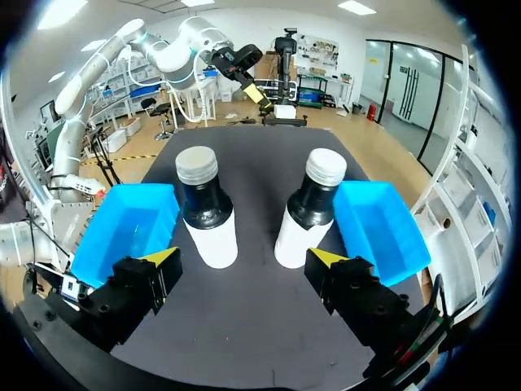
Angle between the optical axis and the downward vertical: 44°
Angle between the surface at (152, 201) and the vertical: 3°
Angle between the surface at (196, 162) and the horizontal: 4°
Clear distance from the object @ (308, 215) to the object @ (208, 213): 58mm
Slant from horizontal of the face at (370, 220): 2°
